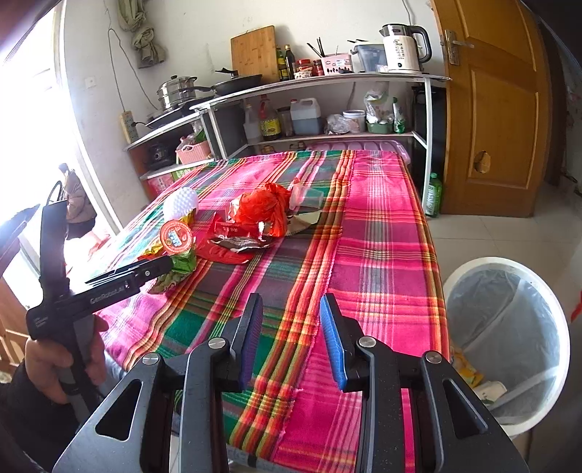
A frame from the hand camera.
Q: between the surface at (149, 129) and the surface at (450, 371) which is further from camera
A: surface at (149, 129)
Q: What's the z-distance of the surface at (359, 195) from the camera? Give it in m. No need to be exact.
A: 0.32
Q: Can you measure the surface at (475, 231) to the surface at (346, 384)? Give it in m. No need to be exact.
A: 1.24
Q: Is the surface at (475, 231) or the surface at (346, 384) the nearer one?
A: surface at (346, 384)
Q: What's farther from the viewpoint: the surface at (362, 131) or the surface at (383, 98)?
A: surface at (362, 131)
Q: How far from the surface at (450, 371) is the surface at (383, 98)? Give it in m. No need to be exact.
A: 1.19
